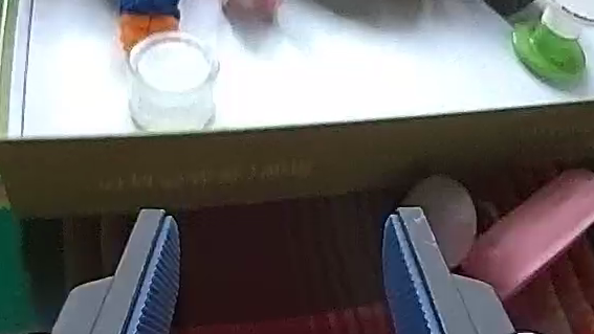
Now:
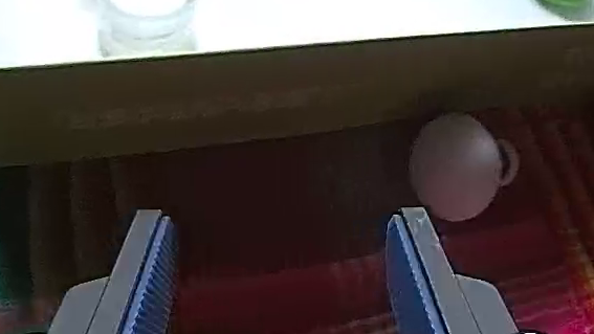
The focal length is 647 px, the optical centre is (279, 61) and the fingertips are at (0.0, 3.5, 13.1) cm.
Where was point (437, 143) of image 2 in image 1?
[430, 196]
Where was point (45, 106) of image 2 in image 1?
[82, 169]
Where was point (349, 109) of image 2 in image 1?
[351, 177]
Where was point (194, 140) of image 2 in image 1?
[212, 202]
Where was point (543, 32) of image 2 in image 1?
[533, 110]
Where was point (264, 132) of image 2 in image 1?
[275, 196]
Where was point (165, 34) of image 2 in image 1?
[188, 106]
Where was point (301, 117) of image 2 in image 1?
[311, 183]
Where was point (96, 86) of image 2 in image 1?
[128, 154]
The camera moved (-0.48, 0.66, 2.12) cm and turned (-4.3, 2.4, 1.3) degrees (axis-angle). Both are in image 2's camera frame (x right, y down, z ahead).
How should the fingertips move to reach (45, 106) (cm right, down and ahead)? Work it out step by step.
Match in image 1: (82, 169)
Lens distortion: too large to triangulate
Depth by eye ≈ 12.6 cm
Right of the camera ≈ -4.8 cm
Down from the camera ≈ 0.9 cm
Offset = (right, down, depth) - fingertips = (-4.8, 0.9, 12.6) - (0.0, 3.5, 13.1) = (-4.8, -2.6, -0.5) cm
Would closing now pinch that exact spot? no
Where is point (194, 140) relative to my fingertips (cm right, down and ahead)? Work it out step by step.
Match in image 1: (212, 202)
Lens distortion: too large to triangulate
Depth by eye ≈ 15.1 cm
Right of the camera = (x - centre x) · depth / focal length = (194 - 279) · 15.1 / 647 = -2.0 cm
Down from the camera = (y - centre y) · depth / focal length = (140 - 61) · 15.1 / 647 = 1.8 cm
Offset = (right, down, depth) - fingertips = (-2.0, 1.8, 15.1) - (0.0, 3.5, 13.1) = (-2.0, -1.7, 2.0) cm
Would closing now pinch that exact spot? no
